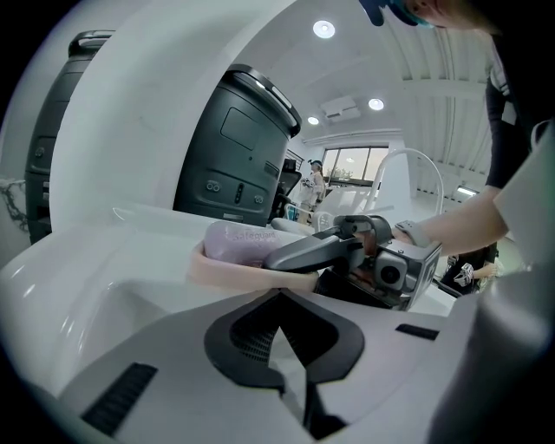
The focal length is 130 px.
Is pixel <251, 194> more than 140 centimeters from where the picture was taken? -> No.
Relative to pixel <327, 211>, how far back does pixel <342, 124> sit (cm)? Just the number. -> 359.8
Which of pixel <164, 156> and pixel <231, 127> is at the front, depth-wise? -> pixel <164, 156>
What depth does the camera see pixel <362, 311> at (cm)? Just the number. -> 6.2
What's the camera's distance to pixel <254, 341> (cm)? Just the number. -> 7.0
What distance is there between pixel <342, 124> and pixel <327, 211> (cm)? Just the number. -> 614.7
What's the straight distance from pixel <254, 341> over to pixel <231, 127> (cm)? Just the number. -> 57.8
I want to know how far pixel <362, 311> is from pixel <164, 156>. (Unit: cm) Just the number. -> 45.5
